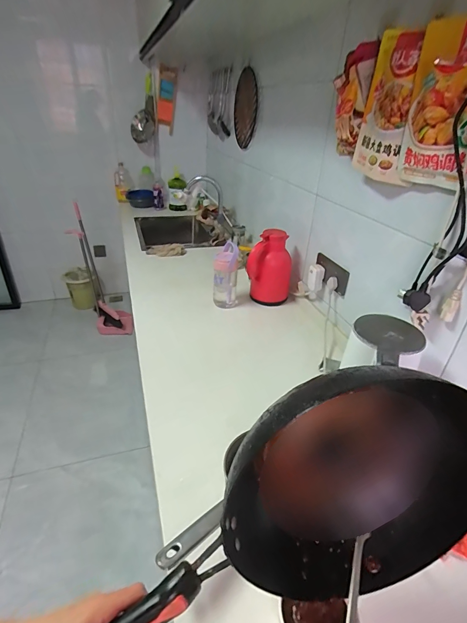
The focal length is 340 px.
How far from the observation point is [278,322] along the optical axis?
115.5 centimetres

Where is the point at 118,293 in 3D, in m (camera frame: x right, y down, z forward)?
(-0.934, -0.147, 2.753)

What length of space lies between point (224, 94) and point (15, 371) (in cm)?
194.3

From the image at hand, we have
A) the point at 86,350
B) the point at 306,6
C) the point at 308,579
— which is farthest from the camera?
the point at 86,350

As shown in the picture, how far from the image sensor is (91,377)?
6.582 feet

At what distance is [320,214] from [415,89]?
0.479 metres

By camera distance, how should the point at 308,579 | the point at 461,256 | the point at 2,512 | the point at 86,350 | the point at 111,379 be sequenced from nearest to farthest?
the point at 308,579 < the point at 461,256 < the point at 2,512 < the point at 111,379 < the point at 86,350

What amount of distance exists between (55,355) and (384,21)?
2.243 m

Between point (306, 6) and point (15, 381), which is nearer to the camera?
point (306, 6)

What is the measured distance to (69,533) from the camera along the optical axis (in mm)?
1326

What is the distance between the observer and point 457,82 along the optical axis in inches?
22.04

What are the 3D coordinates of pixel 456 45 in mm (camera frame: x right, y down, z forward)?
(375, -449, 572)

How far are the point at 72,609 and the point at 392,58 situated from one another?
3.134 ft

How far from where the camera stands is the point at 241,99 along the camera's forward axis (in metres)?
1.527

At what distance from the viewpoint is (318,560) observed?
429mm

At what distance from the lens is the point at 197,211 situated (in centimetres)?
225.9

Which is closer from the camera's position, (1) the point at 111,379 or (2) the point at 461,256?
(2) the point at 461,256

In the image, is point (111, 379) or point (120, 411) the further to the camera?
point (111, 379)

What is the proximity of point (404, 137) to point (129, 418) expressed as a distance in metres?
1.615

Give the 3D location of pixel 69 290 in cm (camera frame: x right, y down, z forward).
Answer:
(-120.8, -15.6, 250.1)

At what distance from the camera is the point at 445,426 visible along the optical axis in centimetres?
39.4

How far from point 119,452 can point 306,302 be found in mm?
1096

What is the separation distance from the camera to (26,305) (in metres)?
2.529
